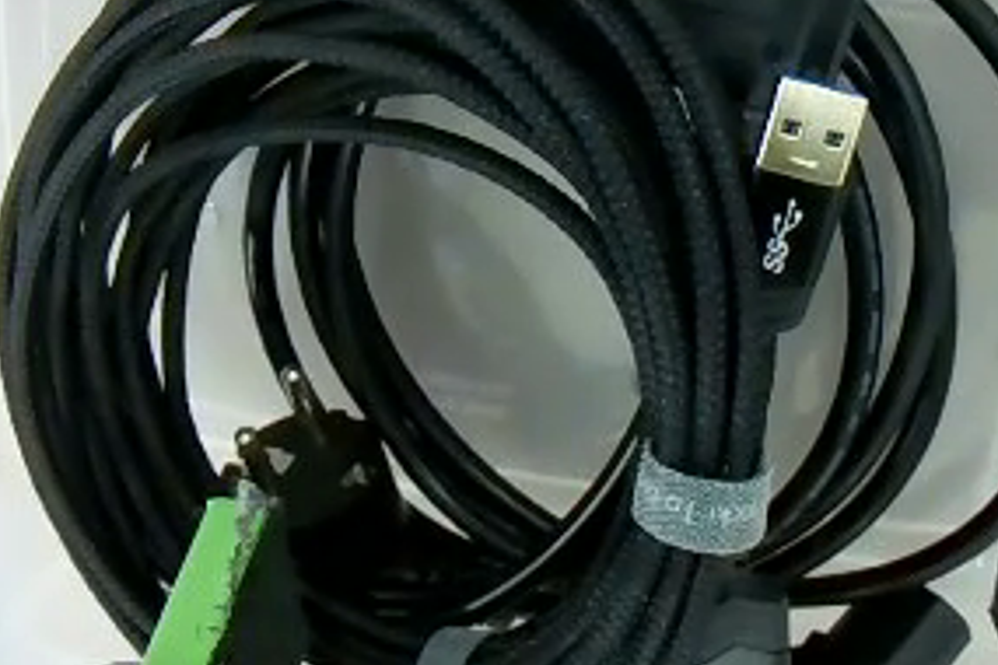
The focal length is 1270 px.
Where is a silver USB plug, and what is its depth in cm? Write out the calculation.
Pixel: (814, 148)
Endpoints: (801, 178), (824, 87)
Size in the image = sqrt((824 - 801)^2 + (178 - 87)^2) = 94 px
Physical size: about 1.4 cm
Distance from the camera = focal length * physical size / size in the image = 1270 * 1.4 / 94 = 18.9 cm
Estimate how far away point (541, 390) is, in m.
0.273
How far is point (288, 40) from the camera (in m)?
0.200
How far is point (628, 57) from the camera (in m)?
0.179
